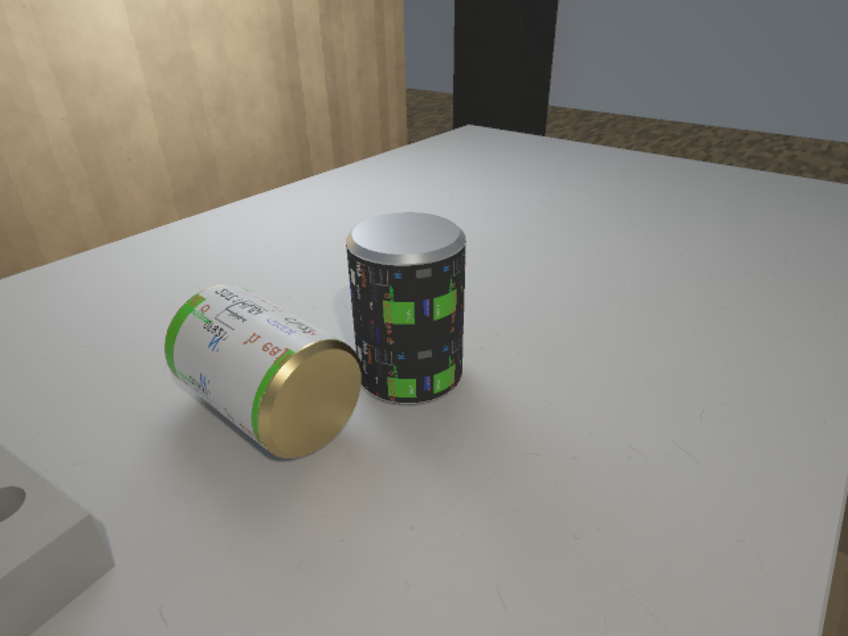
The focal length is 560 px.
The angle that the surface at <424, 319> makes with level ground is 90°.
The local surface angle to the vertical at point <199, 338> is 45°.
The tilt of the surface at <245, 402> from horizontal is 69°.
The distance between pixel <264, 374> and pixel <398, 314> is 8 centimeters.
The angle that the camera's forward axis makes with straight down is 58°.
